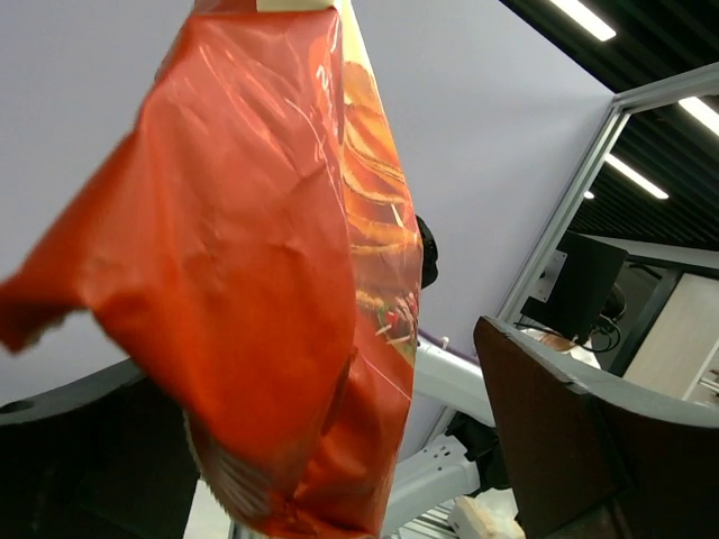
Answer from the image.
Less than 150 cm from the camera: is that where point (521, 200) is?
yes
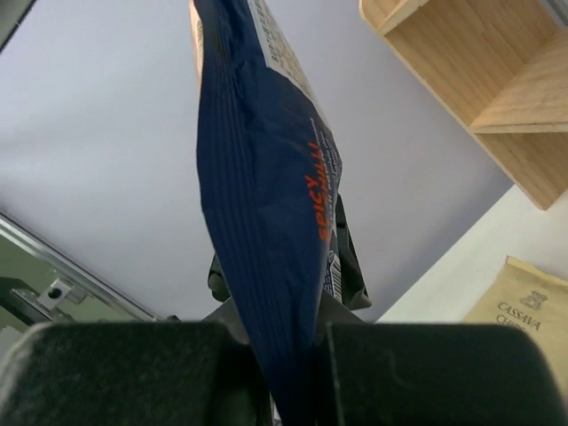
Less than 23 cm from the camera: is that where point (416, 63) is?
no
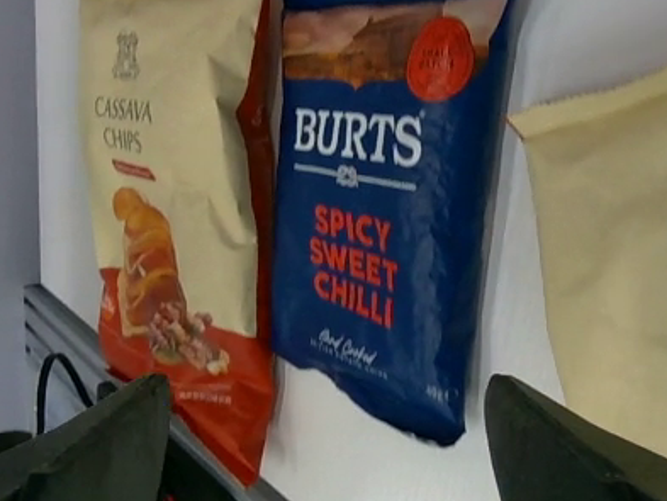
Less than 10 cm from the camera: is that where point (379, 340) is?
no
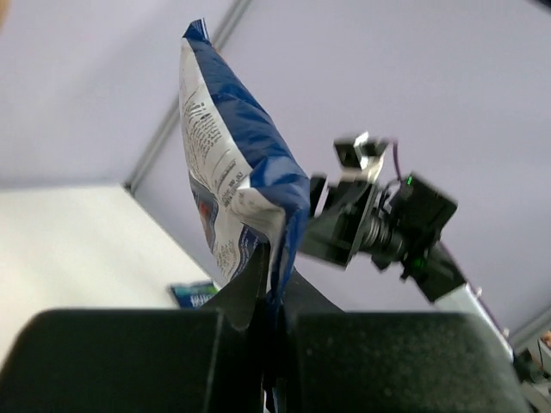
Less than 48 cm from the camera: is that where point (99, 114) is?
no
